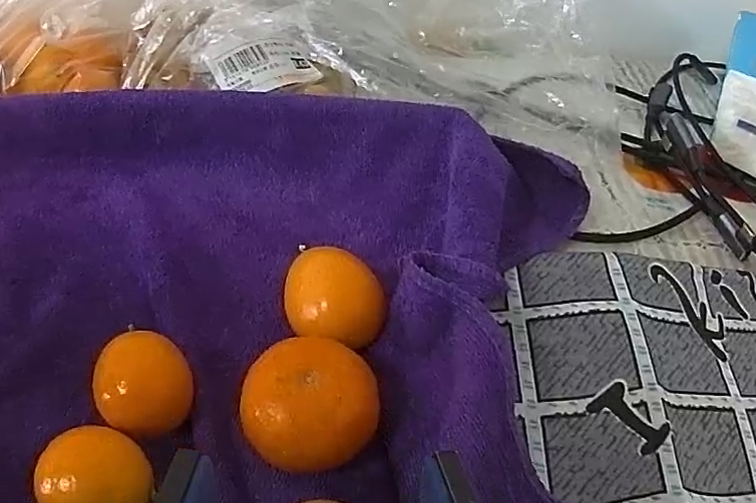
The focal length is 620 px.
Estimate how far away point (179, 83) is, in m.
0.279
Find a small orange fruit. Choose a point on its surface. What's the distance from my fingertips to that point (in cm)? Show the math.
Where the fingertips would meet: at (321, 481), depth ≈ 12.9 cm
Small orange fruit: at (140, 372), depth ≈ 17.5 cm
Ahead = object depth - fingertip depth = 17.5 - 12.9 = 4.6 cm
Right of the fingertips ≈ -5.2 cm
Down from the fingertips ≈ -1.9 cm
Straight-line distance = √(ahead² + right² + down²) = √(4.6² + (-5.2)² + (-1.9)²) = 7.2 cm
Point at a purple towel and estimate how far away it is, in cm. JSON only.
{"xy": [40, 227], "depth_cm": 25.2}
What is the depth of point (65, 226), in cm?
25.1
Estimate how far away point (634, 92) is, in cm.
31.6
